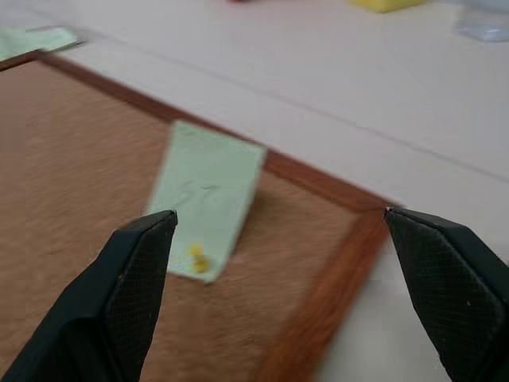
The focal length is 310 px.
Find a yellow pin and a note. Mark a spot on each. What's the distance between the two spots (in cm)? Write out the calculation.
Yellow pin: pixel (196, 258), depth ~ 15.1 cm
Note: pixel (208, 192), depth ~ 15.8 cm
Offset in the image plane ~ 3.2 cm
Depth offset = 15.8 - 15.1 = 0.7 cm
Total distance = sqrt(offset in the image plane**2 + depth offset**2) = sqrt(3.2**2 + 0.7**2) = 3.3 cm
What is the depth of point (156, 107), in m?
0.248
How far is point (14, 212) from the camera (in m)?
0.174
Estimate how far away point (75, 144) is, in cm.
21.8
